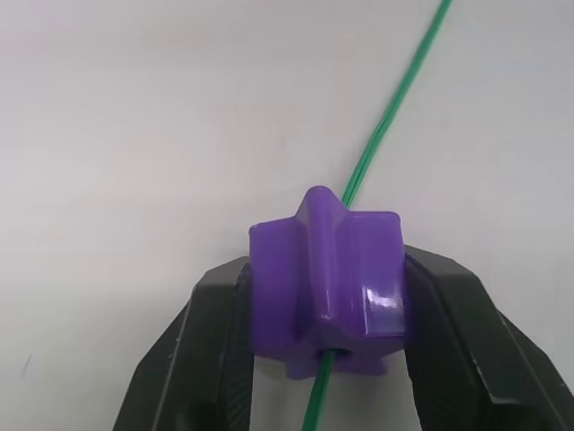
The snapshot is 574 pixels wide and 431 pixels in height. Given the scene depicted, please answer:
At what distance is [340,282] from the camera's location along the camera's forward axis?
8.0 centimetres

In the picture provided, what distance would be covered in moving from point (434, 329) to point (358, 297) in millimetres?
15

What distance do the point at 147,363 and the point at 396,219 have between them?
0.174 ft

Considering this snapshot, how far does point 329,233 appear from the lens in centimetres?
8.3

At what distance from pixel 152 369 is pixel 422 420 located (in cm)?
4.9

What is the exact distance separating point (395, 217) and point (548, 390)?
40 mm

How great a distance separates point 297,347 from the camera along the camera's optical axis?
0.088m

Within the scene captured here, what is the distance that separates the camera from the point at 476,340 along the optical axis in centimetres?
6.3

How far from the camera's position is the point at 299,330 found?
0.082 metres

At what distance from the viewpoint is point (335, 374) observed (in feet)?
0.325

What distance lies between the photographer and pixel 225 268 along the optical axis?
9.1 cm

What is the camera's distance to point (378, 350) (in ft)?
0.294

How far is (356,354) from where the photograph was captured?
0.097 metres

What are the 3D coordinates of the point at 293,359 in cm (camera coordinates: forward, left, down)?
(9.8, -0.1, 3.2)

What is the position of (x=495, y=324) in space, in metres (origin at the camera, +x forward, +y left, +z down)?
(0.065, -0.031, 0.016)

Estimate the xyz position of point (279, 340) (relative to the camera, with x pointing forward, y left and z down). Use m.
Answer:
(0.084, 0.002, 0.024)
